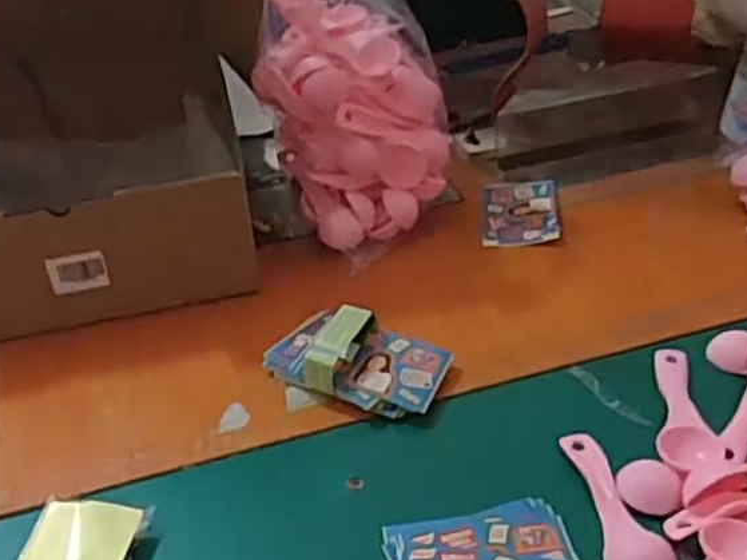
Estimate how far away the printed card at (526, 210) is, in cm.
73.2
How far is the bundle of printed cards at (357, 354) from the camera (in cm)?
58.8
